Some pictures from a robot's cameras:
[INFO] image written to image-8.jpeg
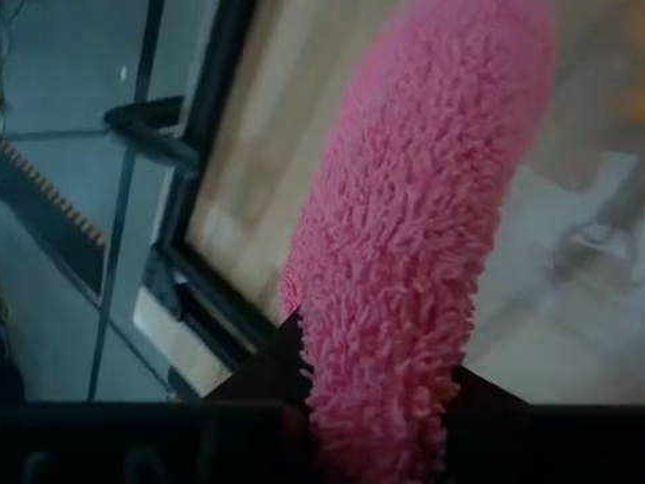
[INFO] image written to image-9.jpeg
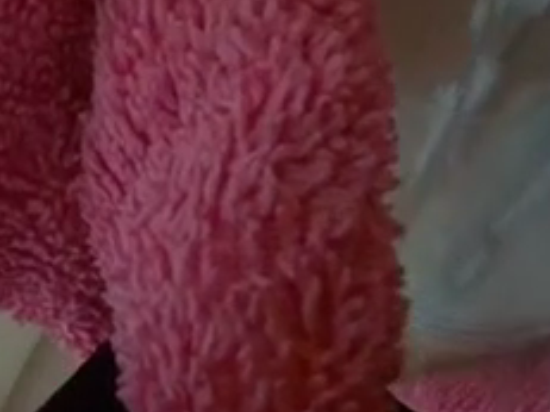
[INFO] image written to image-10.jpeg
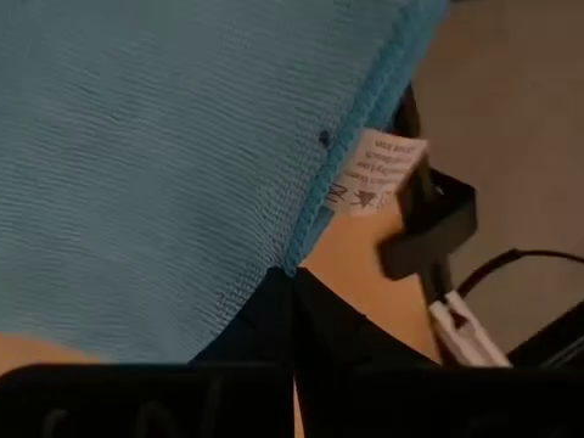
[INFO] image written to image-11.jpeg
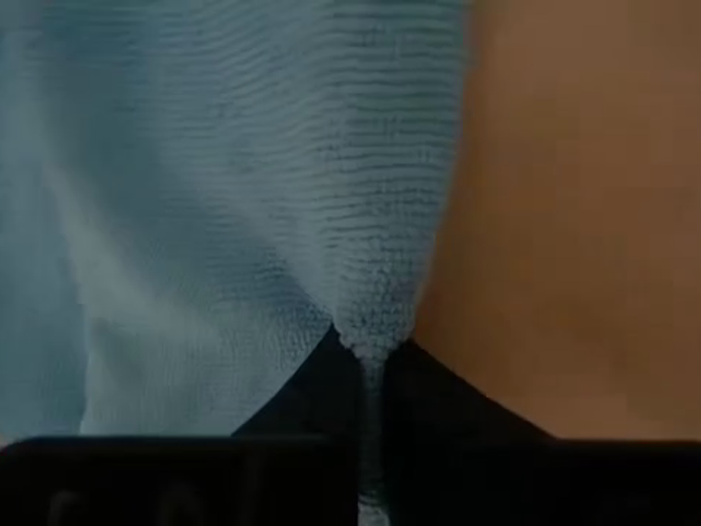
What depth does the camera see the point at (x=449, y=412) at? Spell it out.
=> Seven centimetres.
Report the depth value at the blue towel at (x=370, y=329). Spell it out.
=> Ten centimetres.
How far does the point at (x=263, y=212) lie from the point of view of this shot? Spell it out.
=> Twelve centimetres.
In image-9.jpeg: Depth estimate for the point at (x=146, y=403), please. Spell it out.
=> Seven centimetres.
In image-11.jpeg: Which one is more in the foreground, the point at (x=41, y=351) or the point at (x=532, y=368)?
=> The point at (x=532, y=368).
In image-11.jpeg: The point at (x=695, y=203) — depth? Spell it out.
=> Eight centimetres.
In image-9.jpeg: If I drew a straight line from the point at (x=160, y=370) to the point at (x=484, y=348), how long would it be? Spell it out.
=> Twelve centimetres.
